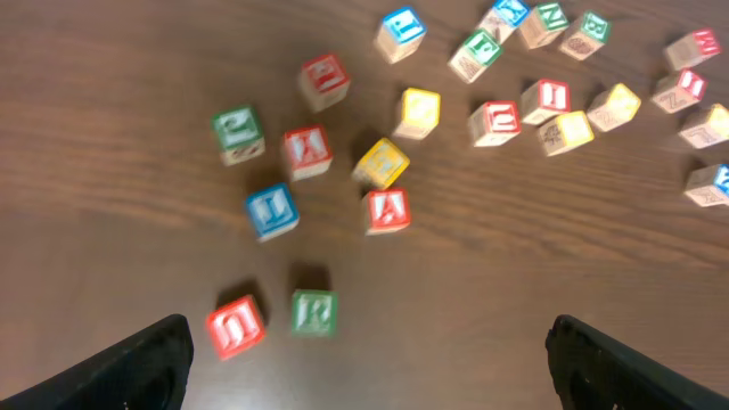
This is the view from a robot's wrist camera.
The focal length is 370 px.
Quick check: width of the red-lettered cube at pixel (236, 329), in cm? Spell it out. Three centimetres
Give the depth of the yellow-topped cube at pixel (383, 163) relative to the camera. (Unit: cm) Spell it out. Twenty-nine centimetres
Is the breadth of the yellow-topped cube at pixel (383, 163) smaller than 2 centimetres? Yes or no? No
